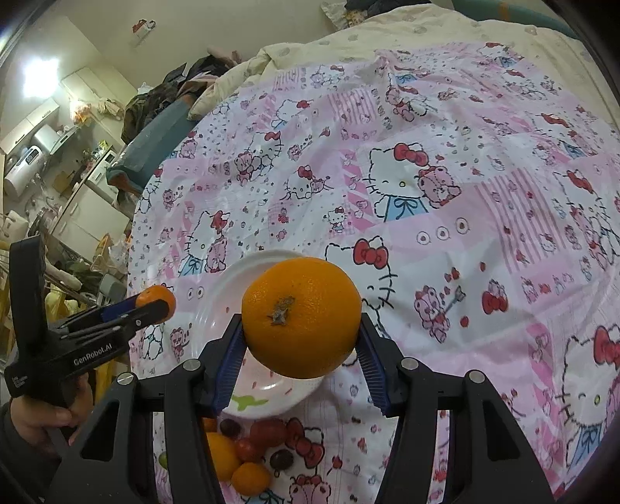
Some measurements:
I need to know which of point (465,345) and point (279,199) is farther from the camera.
point (279,199)

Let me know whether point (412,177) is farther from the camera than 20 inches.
No

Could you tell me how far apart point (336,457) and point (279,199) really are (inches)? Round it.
13

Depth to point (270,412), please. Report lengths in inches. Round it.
7

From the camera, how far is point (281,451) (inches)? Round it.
7

